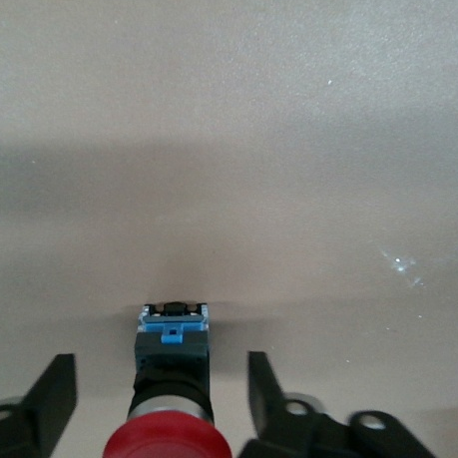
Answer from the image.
> Work out how far the gripper fingertips are from the red button at column 171, row 378. Report lengths in centimetres. Number only.
2.5
